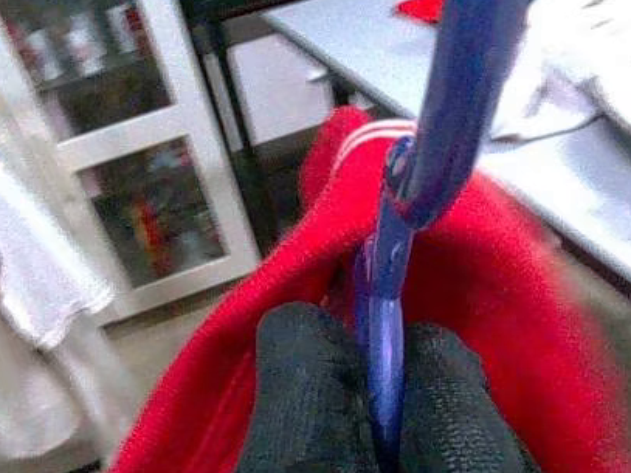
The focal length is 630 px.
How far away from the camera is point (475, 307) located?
0.103 meters

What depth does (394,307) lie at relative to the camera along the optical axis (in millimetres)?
84

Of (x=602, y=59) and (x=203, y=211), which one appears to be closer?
(x=602, y=59)

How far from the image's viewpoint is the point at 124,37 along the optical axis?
1.173 m

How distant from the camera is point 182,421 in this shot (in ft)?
0.341

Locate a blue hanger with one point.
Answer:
[442,104]

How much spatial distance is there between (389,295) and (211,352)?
0.115ft

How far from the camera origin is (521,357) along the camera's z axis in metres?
0.099

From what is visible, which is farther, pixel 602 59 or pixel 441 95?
pixel 602 59

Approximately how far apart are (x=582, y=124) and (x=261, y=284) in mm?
301

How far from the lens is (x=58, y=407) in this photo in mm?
886

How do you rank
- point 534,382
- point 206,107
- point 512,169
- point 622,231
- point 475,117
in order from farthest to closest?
point 206,107, point 512,169, point 622,231, point 534,382, point 475,117

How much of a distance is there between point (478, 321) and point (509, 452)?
4.3 centimetres

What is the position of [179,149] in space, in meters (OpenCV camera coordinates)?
(-0.274, -0.173, 1.277)

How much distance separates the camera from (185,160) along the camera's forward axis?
129.1 centimetres

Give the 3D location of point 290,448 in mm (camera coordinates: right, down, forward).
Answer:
(-2, 21, 61)

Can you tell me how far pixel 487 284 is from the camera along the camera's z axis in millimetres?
101

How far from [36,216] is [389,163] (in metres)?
0.658
